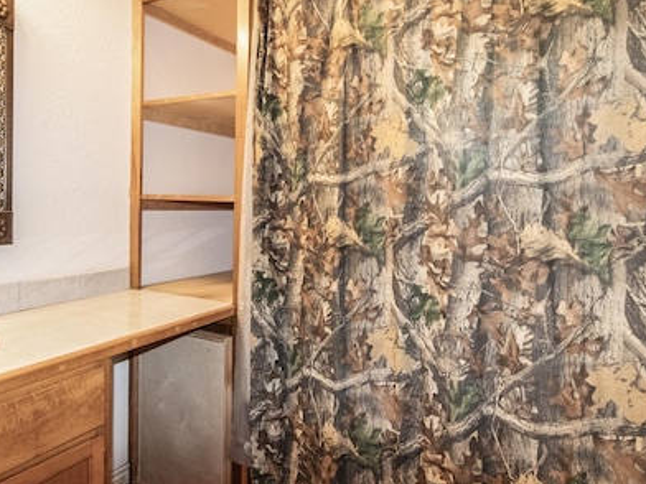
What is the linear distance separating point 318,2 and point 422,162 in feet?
2.15

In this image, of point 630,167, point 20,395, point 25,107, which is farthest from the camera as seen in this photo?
point 25,107

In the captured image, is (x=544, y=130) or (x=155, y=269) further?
(x=155, y=269)

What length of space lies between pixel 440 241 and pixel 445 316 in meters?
0.22

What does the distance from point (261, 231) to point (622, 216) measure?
3.45 ft

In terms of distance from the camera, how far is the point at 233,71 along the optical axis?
2507mm

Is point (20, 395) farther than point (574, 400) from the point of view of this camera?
No

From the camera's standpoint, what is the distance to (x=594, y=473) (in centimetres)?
137

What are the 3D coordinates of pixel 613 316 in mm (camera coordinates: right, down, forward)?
(727, 185, 1313)

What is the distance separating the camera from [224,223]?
8.62 feet

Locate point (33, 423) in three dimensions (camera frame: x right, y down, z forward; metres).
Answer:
(-0.68, 0.43, 1.07)

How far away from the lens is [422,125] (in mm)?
1452

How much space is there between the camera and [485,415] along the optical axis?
1.45m

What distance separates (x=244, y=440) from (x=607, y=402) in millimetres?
1136

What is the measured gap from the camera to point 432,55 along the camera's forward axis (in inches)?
56.2

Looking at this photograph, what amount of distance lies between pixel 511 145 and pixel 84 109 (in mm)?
1505

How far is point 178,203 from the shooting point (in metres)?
2.13

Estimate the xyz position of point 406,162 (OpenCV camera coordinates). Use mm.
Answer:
(246, -248, 1483)

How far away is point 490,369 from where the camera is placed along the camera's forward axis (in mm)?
1432

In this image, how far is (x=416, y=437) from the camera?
5.04 feet

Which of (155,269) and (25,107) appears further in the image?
(155,269)

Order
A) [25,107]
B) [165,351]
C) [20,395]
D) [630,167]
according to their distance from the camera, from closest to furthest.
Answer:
[20,395] → [630,167] → [25,107] → [165,351]

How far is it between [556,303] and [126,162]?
1642mm
